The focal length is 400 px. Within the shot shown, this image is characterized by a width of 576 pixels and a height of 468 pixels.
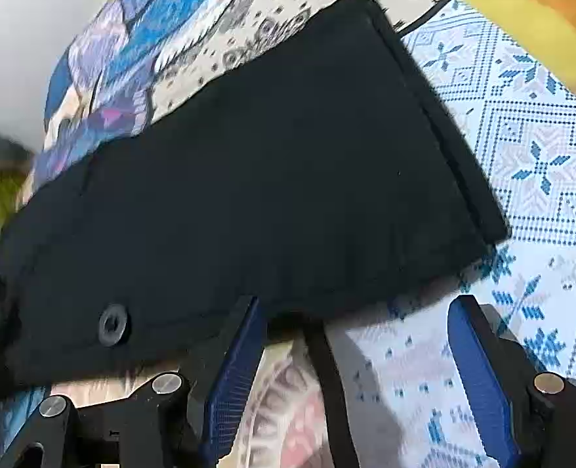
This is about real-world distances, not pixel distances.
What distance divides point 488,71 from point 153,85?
0.333 metres

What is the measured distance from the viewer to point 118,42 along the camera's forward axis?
68.2 cm

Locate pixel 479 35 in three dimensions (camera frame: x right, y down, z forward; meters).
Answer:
(0.088, -0.094, 0.159)

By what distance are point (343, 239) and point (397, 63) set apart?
93 millimetres

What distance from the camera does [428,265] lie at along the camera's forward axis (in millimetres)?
133

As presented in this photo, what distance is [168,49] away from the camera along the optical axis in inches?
16.37

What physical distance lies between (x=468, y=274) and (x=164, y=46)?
43.9 centimetres

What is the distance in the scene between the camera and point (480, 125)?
0.466 ft

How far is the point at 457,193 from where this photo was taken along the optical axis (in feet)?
0.445

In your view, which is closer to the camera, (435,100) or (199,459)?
(199,459)

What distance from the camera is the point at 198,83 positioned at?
32.5cm

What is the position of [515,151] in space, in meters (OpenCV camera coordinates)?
(0.083, -0.030, 0.130)

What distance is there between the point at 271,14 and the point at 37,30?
63.80 inches

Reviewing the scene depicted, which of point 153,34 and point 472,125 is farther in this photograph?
point 153,34

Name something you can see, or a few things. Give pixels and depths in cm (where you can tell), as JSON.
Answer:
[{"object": "button", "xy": [112, 321]}, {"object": "bed", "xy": [563, 140], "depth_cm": 11.9}]

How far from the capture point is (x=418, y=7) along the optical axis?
194 mm

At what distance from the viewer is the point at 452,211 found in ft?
0.441

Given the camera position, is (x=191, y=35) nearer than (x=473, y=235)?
No
